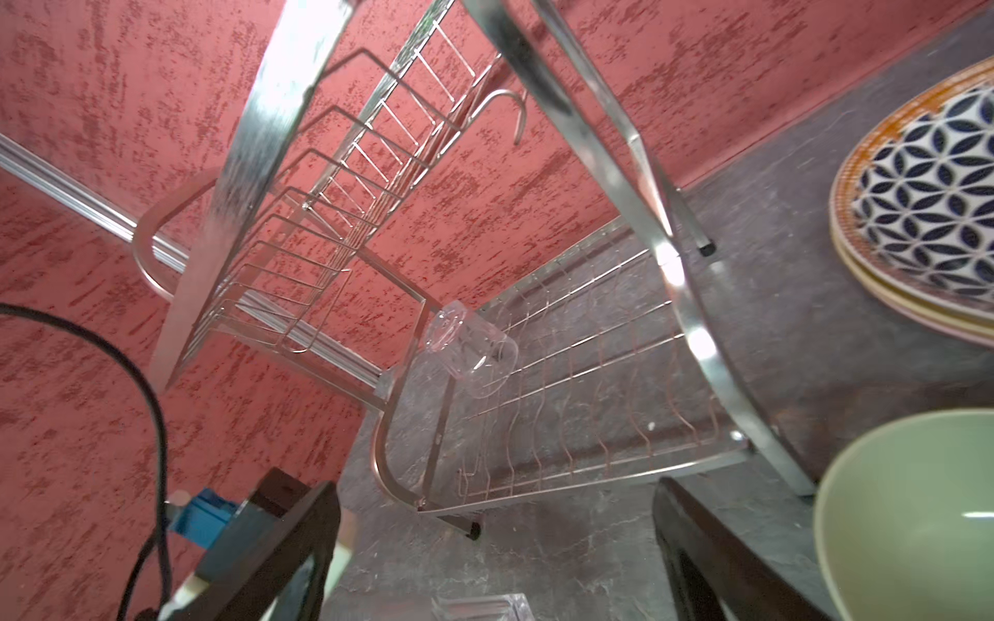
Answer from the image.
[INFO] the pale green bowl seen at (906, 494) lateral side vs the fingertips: right
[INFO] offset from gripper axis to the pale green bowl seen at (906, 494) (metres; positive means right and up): [0.19, -0.06]
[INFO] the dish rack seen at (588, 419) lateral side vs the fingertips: right
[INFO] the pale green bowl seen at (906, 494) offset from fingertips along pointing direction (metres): 0.04
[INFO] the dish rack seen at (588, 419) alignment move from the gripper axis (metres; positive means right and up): [0.11, -0.18]
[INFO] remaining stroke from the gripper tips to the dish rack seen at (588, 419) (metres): 0.21
